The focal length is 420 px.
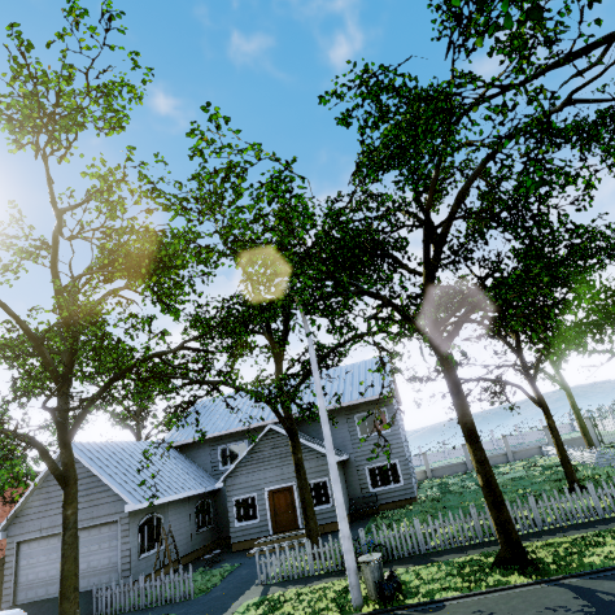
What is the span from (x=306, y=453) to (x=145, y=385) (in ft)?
31.3

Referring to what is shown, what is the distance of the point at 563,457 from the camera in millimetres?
17332

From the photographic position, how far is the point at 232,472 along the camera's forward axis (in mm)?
23731

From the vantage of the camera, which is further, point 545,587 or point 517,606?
point 545,587

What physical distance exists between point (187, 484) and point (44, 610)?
24.2 feet

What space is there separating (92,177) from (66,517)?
11390mm

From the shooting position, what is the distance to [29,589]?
776 inches

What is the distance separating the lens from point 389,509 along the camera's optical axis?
78.0 feet

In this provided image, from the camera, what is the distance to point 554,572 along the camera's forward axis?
32.8 ft

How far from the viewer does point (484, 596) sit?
9.96 meters

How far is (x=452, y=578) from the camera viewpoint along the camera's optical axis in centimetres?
1146

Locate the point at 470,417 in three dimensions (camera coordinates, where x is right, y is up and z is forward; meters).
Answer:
(5.03, -3.34, 12.40)

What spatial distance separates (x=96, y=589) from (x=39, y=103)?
733 inches

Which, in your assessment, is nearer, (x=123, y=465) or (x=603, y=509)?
(x=603, y=509)

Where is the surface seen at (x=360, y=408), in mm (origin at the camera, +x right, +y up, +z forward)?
(3402, -6198, 25786)

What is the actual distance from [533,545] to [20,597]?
21204 mm

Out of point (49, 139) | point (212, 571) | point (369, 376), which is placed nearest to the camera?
point (49, 139)

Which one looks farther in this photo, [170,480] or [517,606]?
[170,480]

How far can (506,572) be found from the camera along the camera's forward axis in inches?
425

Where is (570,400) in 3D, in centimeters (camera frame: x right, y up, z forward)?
(1920, -673, 2876)

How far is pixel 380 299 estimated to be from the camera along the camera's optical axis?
36.3ft

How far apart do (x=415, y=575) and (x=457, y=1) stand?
46.3ft

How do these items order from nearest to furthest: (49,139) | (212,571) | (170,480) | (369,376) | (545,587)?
(545,587), (49,139), (212,571), (170,480), (369,376)
